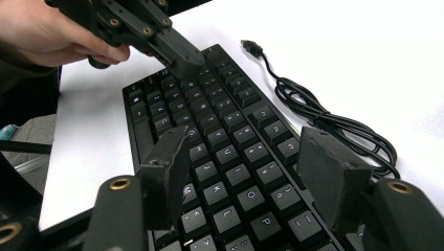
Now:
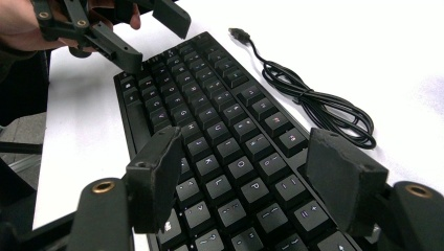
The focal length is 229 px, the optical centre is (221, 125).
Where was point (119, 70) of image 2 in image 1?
[128, 83]
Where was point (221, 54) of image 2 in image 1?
[232, 70]
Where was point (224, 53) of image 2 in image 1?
[235, 69]
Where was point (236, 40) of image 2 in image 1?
[248, 53]
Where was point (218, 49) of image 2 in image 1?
[229, 64]
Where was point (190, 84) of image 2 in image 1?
[199, 101]
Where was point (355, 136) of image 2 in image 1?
[376, 166]
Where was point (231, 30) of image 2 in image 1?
[243, 43]
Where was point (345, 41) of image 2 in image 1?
[363, 57]
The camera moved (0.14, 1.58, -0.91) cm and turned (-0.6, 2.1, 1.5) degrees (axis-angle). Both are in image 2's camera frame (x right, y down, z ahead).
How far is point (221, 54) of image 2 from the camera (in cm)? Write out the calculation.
Match in image 1: (232, 70)
Lens distortion: small
Corrected for the turn = (232, 70) rotated by (0.6, -2.1, -1.5) degrees = (222, 67)
Disparity in y = 67 - 54 = 13 px
Pixels from centre = 67 - 125 = -58 px
Depth = (focal length * move down - pixels from centre * move ahead) / disparity = (229 * 1.58 - (-58) * (-0.91)) / 13 = (361.82 - 52.78) / 13 = 309.04 / 13 = 23.8 cm
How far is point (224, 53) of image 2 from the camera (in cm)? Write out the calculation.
Match in image 1: (235, 69)
Lens distortion: small
Corrected for the turn = (235, 69) rotated by (0.6, -2.1, -1.5) degrees = (225, 66)
Disparity in y = 66 - 53 = 13 px
Pixels from centre = 66 - 125 = -59 px
Depth = (focal length * move down - pixels from centre * move ahead) / disparity = (229 * 1.58 - (-59) * (-0.91)) / 13 = (361.82 - 53.69) / 13 = 308.13 / 13 = 23.7 cm
